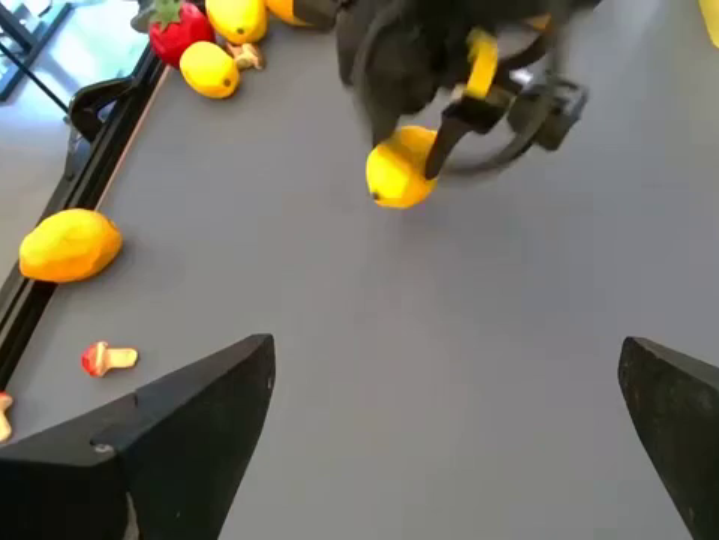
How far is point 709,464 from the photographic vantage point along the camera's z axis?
73 mm

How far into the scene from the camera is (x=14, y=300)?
433 millimetres

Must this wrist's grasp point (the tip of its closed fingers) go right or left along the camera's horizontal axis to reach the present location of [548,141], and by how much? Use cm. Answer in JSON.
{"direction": "right", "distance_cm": 8.1}

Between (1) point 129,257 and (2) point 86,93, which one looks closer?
(1) point 129,257

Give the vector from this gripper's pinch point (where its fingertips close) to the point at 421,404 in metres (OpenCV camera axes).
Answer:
(0.020, 0.067, 0.203)

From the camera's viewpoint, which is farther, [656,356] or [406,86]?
[406,86]

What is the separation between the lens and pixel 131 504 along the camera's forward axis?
0.211 feet

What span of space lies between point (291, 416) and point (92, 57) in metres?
2.656

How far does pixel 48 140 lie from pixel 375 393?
2.338m

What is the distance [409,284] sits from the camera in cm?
35.8

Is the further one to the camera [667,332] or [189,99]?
[189,99]

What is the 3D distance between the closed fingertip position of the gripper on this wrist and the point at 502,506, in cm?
20.6

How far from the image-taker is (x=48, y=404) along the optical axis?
0.391m

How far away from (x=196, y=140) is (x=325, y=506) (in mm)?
378

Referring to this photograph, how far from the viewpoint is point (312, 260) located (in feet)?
1.292

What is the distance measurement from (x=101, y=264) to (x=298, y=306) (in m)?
0.186

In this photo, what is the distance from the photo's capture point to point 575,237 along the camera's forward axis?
340 mm

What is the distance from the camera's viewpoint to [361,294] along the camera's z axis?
365 millimetres

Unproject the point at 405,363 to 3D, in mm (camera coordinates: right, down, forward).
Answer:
(31, 64, 328)

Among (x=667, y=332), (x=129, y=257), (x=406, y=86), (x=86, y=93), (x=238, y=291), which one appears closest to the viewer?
(x=406, y=86)

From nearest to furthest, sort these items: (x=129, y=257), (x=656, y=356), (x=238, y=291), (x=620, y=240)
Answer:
(x=656, y=356) < (x=620, y=240) < (x=238, y=291) < (x=129, y=257)

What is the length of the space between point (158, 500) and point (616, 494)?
26.8 cm

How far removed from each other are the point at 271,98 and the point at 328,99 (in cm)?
6.5

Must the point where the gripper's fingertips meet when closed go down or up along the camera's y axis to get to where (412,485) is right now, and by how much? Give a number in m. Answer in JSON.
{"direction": "down", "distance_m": 0.109}

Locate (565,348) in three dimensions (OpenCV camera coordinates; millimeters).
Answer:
(134, 51, 302)

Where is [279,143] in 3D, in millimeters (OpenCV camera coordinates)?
(-76, -121, 475)

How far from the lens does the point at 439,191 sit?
0.395 m
